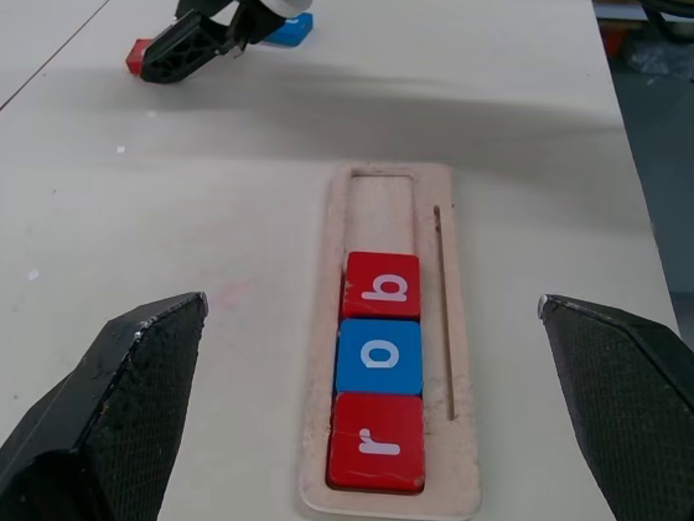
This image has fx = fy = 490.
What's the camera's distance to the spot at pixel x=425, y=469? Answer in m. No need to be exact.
Looks like 0.16 m.
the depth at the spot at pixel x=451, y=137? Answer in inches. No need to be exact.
11 in.
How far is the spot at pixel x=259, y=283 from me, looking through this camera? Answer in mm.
It's roughly 215 mm from the lens.
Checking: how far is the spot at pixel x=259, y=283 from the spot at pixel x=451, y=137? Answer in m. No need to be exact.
roughly 0.14 m
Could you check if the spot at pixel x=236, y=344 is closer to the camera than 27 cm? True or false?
true
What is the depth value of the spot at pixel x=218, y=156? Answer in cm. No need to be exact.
Roughly 27 cm from the viewpoint.
